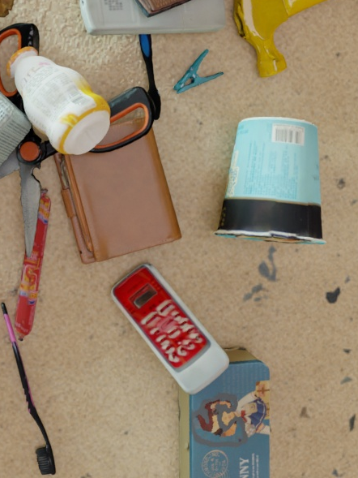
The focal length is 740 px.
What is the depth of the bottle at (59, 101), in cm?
67.8
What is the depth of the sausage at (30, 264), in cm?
74.6
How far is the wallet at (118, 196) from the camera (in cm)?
75.0
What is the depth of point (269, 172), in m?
0.696
